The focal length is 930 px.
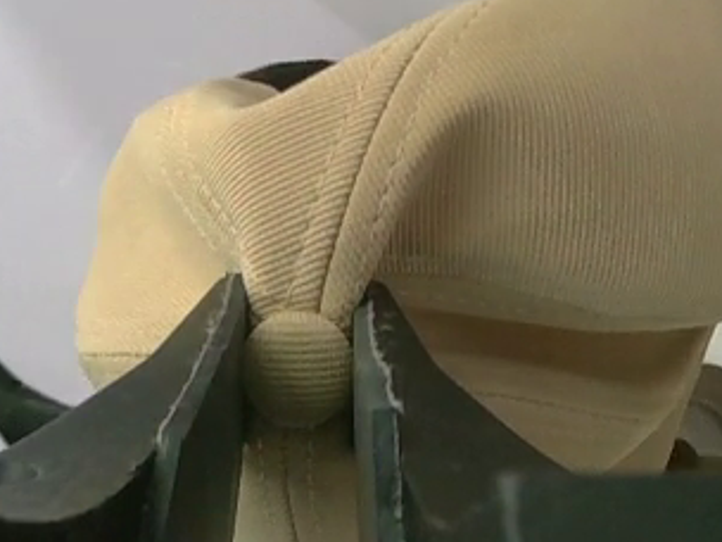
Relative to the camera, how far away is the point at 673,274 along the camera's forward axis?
157 mm

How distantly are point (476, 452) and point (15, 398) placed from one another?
1.640 ft

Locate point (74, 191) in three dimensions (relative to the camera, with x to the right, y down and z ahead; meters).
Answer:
(-0.313, -0.088, 1.009)

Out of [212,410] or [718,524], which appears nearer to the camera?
[718,524]

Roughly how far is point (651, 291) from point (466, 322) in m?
0.031

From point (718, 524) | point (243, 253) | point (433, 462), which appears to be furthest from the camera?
point (243, 253)

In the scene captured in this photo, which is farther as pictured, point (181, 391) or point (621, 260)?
point (621, 260)

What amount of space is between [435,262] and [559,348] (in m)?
0.039

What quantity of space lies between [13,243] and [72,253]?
6.5 cm

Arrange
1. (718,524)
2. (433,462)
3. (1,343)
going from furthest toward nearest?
(1,343)
(433,462)
(718,524)

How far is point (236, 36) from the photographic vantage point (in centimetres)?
109.7

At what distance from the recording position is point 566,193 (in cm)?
14.7

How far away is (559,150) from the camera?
0.477 ft

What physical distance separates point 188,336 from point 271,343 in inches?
0.72

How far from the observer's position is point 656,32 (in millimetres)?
162

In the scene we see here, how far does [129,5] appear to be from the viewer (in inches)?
40.06

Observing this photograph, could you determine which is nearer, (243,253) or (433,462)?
(433,462)

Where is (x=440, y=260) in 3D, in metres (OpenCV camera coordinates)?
(0.012, -0.002, 0.142)

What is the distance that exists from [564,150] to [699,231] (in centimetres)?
3.1

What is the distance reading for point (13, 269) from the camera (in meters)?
0.981

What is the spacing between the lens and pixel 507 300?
151 mm

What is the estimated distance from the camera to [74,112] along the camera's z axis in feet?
3.273

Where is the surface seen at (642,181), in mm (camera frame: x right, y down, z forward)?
(46, -15, 151)
